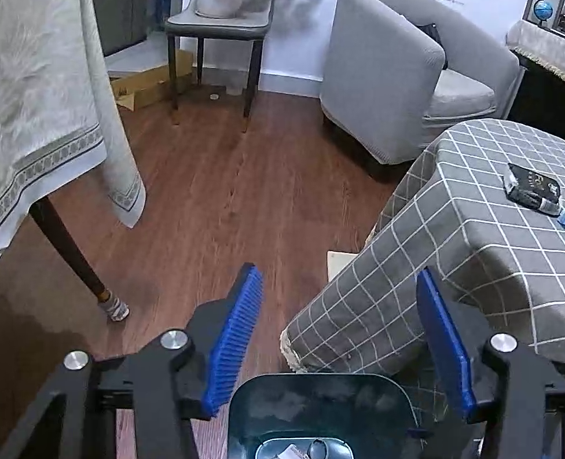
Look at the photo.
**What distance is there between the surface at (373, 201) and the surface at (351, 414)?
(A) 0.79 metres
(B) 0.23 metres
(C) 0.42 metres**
A

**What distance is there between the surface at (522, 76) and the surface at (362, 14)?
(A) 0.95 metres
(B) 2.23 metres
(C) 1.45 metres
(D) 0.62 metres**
A

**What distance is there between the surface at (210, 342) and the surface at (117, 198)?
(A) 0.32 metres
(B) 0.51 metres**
B

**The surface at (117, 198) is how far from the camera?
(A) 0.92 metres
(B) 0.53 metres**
B

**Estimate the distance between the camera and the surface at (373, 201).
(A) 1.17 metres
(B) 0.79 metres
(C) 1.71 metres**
A

